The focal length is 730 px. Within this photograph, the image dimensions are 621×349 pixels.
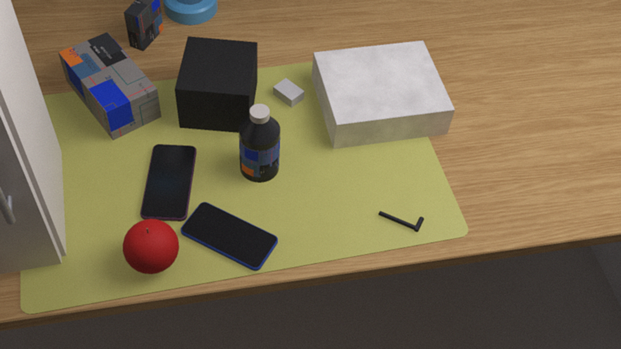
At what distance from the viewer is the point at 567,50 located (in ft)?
4.686

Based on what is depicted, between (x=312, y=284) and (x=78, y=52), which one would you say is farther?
(x=78, y=52)

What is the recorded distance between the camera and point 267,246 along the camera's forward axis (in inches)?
43.27

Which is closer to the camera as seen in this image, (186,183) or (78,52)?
(186,183)

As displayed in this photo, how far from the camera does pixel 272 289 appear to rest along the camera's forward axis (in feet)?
3.564

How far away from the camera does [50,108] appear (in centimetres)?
125.6

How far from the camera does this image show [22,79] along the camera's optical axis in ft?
3.105

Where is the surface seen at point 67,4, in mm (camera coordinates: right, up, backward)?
(-478, 335, -1427)

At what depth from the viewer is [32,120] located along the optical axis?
97.6 cm

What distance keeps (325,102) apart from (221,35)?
28.6 centimetres

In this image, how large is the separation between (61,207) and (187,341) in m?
0.882

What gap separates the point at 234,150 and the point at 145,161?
14.7 centimetres

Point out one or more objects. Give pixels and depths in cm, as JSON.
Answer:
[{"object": "phone", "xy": [168, 183], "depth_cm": 116.2}, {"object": "hex key", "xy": [403, 222], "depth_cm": 114.2}, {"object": "bottle", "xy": [259, 145], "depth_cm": 110.8}]

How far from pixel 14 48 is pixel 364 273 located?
58.4cm

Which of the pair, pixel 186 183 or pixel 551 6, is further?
pixel 551 6

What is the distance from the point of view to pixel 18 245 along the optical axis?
1.008 m

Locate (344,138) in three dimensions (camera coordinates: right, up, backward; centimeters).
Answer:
(5.6, 6.1, -121.7)

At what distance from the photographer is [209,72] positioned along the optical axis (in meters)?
1.197
